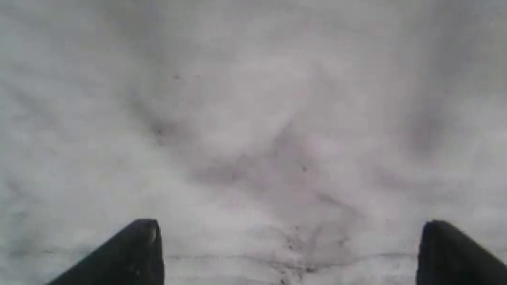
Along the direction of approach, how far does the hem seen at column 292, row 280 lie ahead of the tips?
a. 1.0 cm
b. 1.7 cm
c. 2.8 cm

c

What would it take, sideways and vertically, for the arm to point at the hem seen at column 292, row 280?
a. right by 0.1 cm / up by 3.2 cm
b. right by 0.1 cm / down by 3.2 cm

b

